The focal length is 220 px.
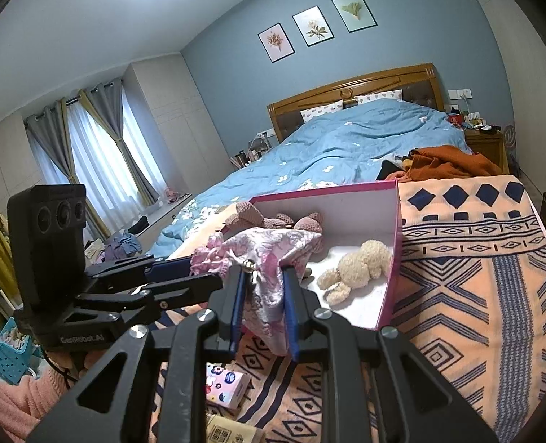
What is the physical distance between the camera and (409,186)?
434 mm

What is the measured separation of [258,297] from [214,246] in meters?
0.056

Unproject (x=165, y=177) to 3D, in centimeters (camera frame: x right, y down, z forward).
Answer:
(-130.7, -53.9, 245.9)

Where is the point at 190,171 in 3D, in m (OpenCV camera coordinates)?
(-0.953, -0.584, 2.414)

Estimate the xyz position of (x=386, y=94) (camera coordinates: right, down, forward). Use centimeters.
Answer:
(92.6, -101.8, 141.1)

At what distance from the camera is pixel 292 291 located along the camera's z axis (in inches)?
3.83

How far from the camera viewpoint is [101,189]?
185.7cm

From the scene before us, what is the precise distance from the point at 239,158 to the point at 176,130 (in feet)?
2.702

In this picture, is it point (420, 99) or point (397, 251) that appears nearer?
point (397, 251)

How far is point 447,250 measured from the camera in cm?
26.3

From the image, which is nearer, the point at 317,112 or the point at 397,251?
the point at 397,251

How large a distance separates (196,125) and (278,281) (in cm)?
273.4

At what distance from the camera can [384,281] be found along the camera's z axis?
0.921 feet

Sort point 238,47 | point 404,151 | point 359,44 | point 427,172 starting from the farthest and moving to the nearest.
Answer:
point 238,47, point 359,44, point 404,151, point 427,172

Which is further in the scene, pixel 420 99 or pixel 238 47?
pixel 238 47

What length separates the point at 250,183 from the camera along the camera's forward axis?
1.408 meters

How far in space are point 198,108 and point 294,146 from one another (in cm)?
152.9

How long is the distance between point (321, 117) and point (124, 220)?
228.6cm

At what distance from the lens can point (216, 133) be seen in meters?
2.629

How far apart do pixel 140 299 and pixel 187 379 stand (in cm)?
9.0

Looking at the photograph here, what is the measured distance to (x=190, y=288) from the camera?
0.455ft

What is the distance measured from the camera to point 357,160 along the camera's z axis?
3.484 ft

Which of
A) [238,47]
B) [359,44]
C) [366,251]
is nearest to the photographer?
[366,251]
